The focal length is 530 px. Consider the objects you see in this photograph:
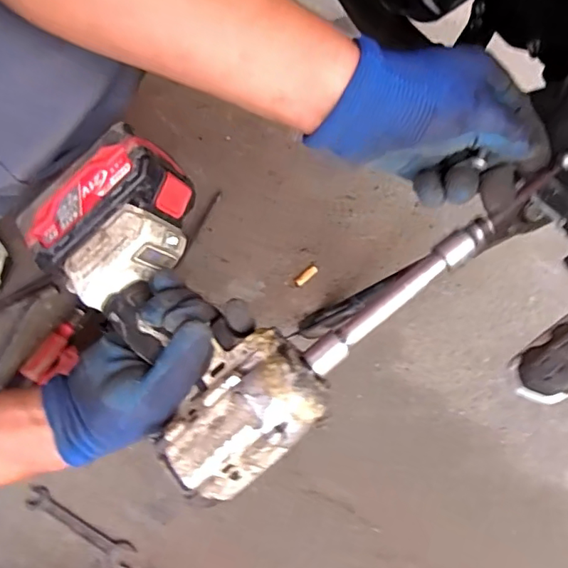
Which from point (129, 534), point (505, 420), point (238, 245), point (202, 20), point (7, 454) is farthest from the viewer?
point (238, 245)

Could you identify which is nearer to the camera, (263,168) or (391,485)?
(391,485)

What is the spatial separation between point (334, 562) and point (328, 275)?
0.294m

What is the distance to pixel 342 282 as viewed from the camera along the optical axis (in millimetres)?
601

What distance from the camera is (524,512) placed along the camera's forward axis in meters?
0.498

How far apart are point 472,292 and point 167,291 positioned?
377mm

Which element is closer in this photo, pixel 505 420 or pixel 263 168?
pixel 505 420

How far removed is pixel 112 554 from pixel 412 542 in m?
0.271

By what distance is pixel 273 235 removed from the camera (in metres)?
0.618

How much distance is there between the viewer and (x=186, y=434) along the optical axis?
0.327 meters

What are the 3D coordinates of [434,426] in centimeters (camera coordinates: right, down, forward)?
(15.4, 14.6, 53.2)

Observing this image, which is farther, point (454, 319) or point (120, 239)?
point (454, 319)

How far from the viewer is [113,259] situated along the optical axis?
0.365m

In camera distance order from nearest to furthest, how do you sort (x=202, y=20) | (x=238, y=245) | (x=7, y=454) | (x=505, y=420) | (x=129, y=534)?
(x=202, y=20)
(x=7, y=454)
(x=129, y=534)
(x=505, y=420)
(x=238, y=245)

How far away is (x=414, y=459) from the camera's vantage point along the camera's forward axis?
1.701 ft

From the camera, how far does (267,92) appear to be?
0.288 meters

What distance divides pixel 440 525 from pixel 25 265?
504 millimetres

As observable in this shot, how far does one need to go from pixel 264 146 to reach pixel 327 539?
45.4 centimetres

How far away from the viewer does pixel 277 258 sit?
606mm

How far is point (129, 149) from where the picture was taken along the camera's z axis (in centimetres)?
36.4

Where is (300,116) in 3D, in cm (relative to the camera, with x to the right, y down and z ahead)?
(0.9, -9.3, 29.3)

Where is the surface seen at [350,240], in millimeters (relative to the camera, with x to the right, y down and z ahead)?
(80, -52, 630)

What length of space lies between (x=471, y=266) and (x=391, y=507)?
0.288 m
